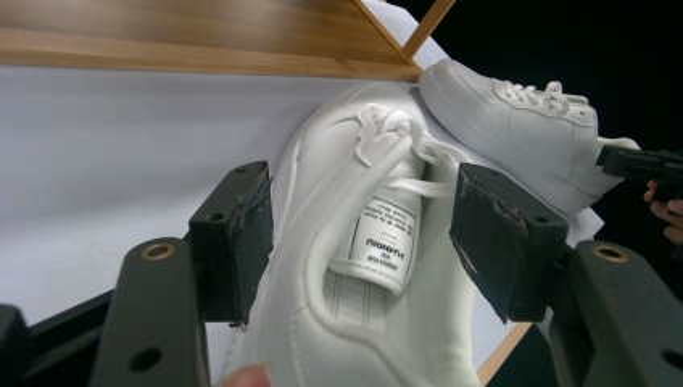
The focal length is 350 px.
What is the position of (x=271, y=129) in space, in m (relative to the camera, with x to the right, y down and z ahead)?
(-0.055, -0.050, 0.272)

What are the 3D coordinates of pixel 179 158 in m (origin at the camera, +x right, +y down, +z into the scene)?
(-0.100, -0.022, 0.215)

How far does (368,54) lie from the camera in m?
0.440

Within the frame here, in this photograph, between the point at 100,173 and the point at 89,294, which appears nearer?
the point at 89,294

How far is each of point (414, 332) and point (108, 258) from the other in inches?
5.85

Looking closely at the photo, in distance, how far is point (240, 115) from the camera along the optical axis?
265 mm

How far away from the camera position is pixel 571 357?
6.6 cm

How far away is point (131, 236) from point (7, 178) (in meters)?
0.059

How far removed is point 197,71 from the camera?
268 mm

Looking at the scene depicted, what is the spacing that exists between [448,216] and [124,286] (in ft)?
0.514

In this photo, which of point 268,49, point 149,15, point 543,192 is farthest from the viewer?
point 543,192

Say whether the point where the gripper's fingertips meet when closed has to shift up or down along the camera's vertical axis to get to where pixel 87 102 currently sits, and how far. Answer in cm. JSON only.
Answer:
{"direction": "up", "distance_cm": 5.0}

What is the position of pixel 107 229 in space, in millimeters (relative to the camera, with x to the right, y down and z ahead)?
(-115, 18, 170)

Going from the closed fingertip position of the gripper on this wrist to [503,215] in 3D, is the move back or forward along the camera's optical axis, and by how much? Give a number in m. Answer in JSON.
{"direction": "back", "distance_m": 0.024}

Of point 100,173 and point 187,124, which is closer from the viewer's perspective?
point 100,173

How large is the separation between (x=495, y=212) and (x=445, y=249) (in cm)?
8.8

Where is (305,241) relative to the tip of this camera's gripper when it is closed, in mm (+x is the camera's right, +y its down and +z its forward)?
(-18, 22, 23)

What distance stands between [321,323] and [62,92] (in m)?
0.206

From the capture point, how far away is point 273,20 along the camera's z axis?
0.368 metres

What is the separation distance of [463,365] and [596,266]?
0.083 meters

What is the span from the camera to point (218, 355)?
16.2 cm

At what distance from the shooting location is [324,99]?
337mm

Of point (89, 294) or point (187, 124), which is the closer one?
point (89, 294)

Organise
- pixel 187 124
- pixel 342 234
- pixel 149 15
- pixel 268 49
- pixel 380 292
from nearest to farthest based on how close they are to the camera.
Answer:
pixel 342 234, pixel 380 292, pixel 187 124, pixel 149 15, pixel 268 49

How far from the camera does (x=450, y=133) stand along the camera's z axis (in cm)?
43.3

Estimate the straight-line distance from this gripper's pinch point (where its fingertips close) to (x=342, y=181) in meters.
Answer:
0.036

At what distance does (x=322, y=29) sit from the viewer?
1.363 ft
